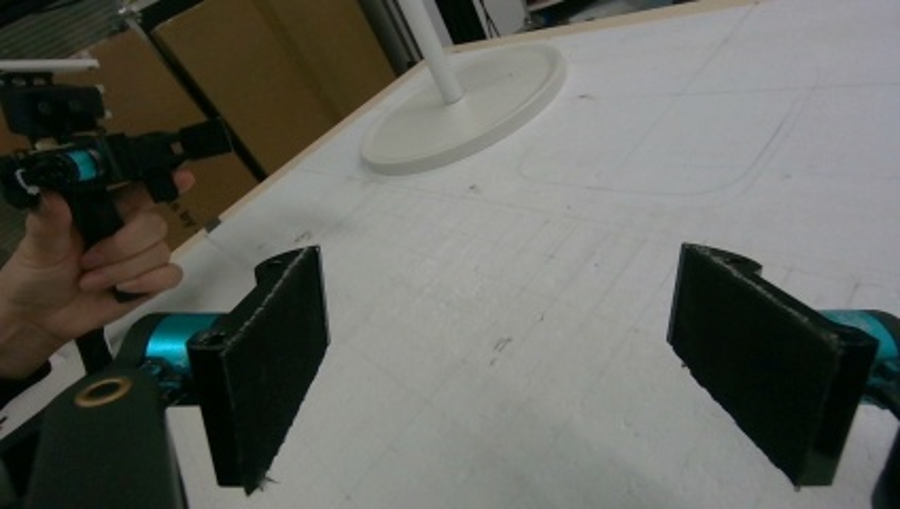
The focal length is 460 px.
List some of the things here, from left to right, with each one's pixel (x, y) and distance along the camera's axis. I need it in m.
- brown cardboard box: [141, 94], 1.523 m
- brown cardboard box: [281, 73], 1.733 m
- white round stand: [504, 90], 0.406 m

